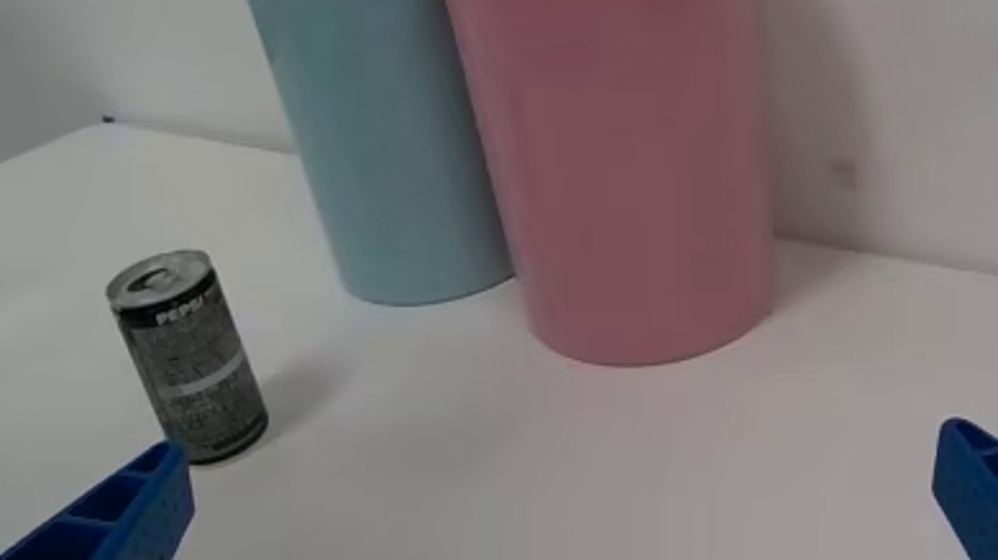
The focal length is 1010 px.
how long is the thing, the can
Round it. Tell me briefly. Somewhere around 11 centimeters.
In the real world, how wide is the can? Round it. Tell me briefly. Around 5 centimeters, I'd say.
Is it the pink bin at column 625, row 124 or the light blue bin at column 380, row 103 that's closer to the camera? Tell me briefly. The pink bin is closer to the camera.
